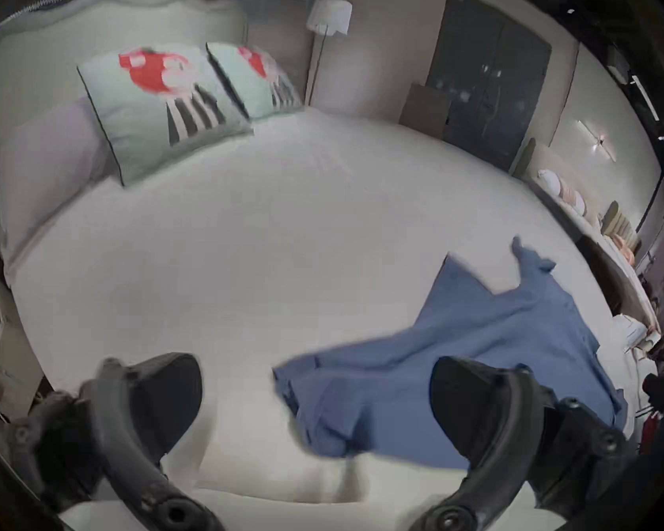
Please estimate how far the point at 455,125 lies from the point at 147,272. Use millimeters. Return JSON. Answer: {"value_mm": 3103}
Is the point at 228,130 more distant from the camera than 250 millimeters? Return JSON. Answer: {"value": true}
Which of the point at 228,158 and the point at 459,312 is the camera farther from? Return JSON. Answer: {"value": "point at 228,158"}
What's the depth of the point at 364,398 in this frame (millimeters)? Return JSON. Answer: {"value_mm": 178}
